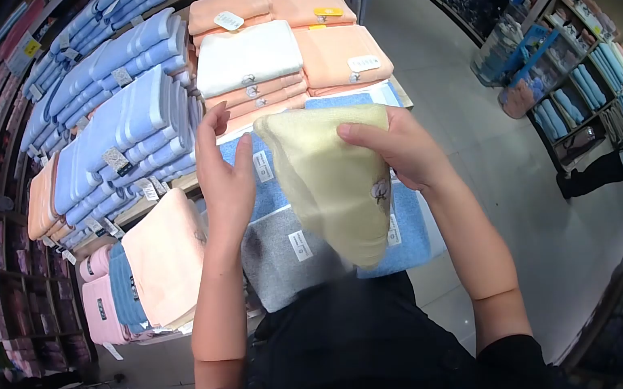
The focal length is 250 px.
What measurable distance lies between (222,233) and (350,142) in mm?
150

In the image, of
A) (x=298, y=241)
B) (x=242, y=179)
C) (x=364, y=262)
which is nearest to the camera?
(x=242, y=179)

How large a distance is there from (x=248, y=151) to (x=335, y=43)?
1.168 feet

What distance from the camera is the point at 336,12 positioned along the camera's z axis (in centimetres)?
47.8

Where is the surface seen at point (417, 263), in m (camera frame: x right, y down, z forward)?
(0.193, 0.125, 0.412)

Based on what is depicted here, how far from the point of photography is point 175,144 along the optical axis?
37.0cm

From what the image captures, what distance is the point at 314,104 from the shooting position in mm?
458

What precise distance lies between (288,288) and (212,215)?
223 mm

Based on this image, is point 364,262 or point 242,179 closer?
point 242,179

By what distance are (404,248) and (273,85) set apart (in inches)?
14.69

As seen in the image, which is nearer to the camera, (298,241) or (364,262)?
(364,262)

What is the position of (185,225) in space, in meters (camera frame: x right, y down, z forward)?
(-0.196, 0.045, 0.347)

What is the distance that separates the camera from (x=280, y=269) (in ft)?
1.34

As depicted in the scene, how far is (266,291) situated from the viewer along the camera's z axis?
40.0cm

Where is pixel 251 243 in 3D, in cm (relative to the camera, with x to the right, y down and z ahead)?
(-10.8, 8.6, 42.8)

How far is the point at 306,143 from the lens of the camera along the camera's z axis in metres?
0.25

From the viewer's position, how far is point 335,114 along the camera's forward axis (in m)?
0.23

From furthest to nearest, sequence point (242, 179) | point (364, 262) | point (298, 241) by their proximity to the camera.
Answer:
point (298, 241) > point (364, 262) > point (242, 179)

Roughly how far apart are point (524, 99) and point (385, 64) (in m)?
2.13

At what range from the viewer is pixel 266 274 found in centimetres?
40.7

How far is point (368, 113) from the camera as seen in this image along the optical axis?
8.40 inches

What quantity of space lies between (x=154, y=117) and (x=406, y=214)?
0.45 m
